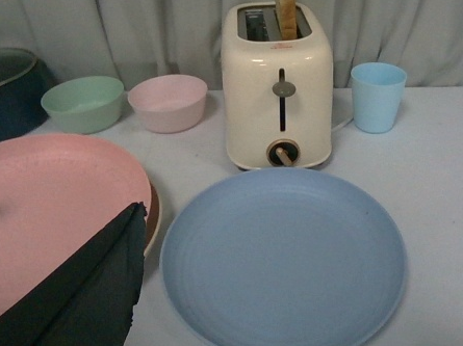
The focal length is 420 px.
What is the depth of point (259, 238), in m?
0.419
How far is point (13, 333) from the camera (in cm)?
6.2
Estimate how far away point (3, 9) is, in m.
0.622
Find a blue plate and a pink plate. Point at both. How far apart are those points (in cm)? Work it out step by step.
Blue plate: pixel (285, 263), depth ≈ 39.3 cm
Pink plate: pixel (29, 220), depth ≈ 44.6 cm
Difference across the image ≈ 27.6 cm
Depth difference = 44.6 − 39.3 = 5.3 cm
Straight-line distance = √(difference across the image² + depth difference²) = √(27.6² + 5.3²) = 28.1 cm
